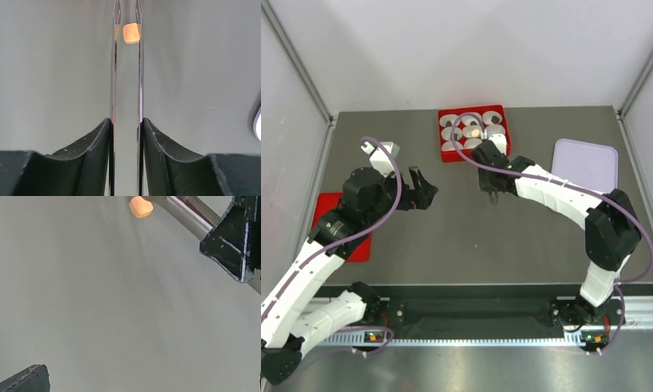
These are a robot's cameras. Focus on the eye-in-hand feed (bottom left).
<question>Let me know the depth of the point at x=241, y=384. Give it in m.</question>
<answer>Approximately 0.458 m.</answer>
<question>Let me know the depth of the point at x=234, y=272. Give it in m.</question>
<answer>Approximately 0.312 m.</answer>
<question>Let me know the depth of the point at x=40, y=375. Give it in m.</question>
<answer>Approximately 0.139 m.</answer>
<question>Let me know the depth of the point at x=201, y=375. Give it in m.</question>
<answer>Approximately 0.444 m.</answer>
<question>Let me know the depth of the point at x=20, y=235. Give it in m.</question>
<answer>Approximately 0.427 m.</answer>
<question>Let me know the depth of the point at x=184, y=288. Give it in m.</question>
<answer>Approximately 0.474 m.</answer>
